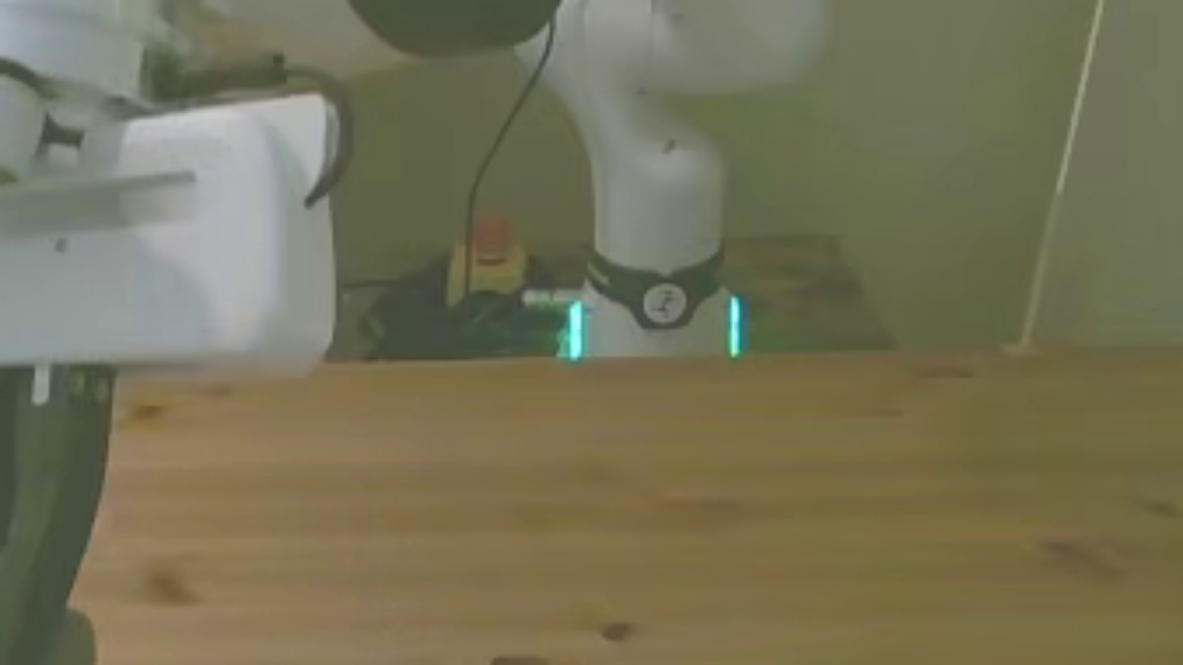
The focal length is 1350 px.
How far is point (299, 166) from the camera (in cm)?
37.5
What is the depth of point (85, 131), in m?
0.398
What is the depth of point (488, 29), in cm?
44.8
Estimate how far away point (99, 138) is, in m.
0.395
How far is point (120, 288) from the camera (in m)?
0.384
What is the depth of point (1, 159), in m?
0.410
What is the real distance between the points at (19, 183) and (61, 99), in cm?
3.0
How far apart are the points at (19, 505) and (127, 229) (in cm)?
8.7
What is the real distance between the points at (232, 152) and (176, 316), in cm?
4.8
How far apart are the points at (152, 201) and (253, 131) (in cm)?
3.7
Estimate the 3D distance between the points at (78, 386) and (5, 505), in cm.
4.1
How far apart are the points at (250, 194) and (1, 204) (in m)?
0.091
